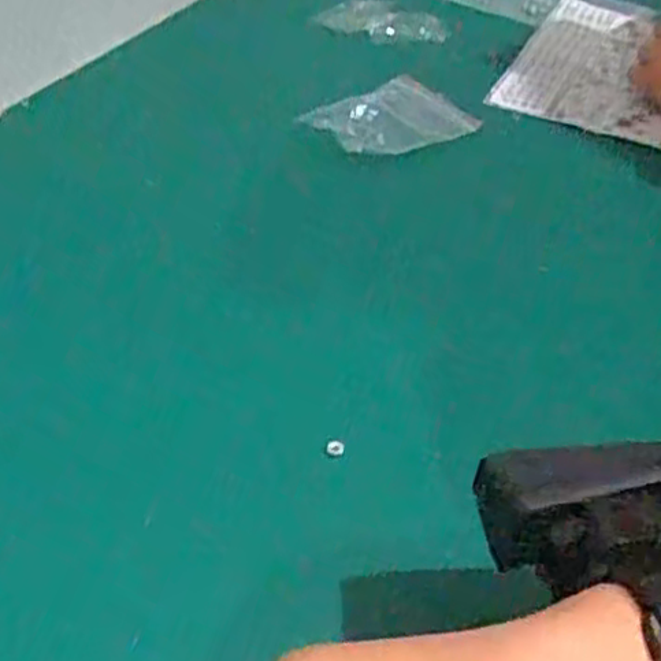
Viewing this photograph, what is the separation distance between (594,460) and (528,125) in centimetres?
39.0

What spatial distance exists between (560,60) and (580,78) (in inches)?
1.41

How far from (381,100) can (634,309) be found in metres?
0.224

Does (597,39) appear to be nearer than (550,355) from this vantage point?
No

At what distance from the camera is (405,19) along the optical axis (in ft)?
2.377

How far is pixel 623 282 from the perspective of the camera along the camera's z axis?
574mm

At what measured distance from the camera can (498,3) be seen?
83.8 cm

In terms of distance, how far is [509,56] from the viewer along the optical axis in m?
0.698

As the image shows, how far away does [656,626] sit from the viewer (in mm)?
243

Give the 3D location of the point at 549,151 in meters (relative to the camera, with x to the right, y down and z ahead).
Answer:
(0.152, -0.124, 0.597)

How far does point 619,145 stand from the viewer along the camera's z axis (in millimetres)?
605

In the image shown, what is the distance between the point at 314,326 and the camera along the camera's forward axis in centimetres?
65.3

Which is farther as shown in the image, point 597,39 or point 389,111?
point 597,39

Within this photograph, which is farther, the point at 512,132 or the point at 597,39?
the point at 597,39

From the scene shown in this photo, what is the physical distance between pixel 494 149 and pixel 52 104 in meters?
0.301

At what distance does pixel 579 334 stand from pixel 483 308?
0.228ft

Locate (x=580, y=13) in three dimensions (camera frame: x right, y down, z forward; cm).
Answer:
(22.3, -28.3, 76.2)

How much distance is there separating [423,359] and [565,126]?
19.8 centimetres

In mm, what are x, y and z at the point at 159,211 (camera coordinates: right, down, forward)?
(-123, -86, 622)

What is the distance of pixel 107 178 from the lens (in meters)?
0.611

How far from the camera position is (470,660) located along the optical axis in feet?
0.769
